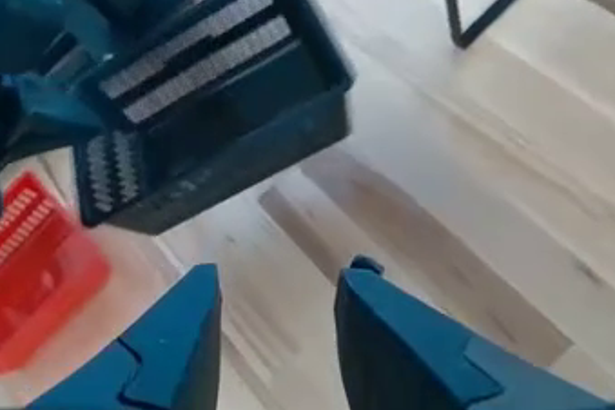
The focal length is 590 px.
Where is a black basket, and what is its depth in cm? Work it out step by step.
Pixel: (240, 69)
Opposite edges: (154, 35), (240, 189)
Apparent size = √((240 - 154)² + (189 - 35)²) = 176 px
Real size ≈ 9.8 cm
Depth = focal length × real size / apparent size = 590 × 9.8 / 176 = 32.9 cm
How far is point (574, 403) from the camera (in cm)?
6.0
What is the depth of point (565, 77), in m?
0.429
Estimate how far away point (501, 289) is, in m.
0.397
